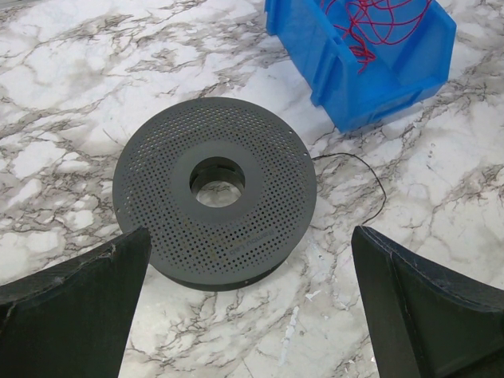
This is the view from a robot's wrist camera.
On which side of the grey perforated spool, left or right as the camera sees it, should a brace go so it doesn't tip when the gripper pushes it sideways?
left
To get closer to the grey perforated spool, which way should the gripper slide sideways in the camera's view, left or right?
left
